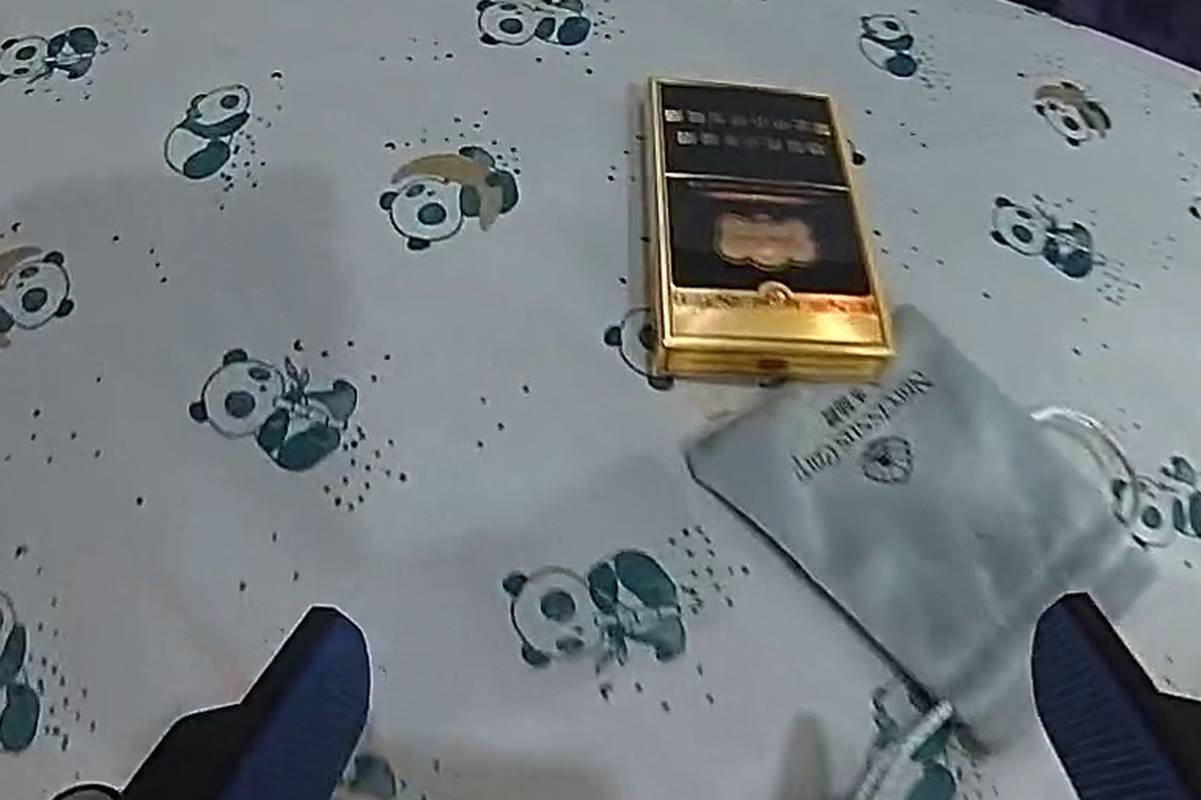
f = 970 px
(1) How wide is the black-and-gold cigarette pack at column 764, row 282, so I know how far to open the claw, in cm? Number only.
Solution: 5.5
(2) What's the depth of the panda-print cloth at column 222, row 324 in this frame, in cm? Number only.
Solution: 20.3
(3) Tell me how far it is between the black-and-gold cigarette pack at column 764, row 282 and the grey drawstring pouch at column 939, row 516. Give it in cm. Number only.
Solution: 6.8
